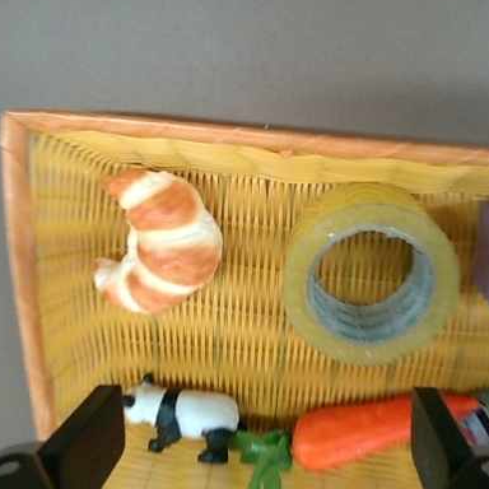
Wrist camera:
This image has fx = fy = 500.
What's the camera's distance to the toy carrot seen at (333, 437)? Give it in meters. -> 0.365
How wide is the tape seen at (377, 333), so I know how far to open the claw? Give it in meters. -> 0.108
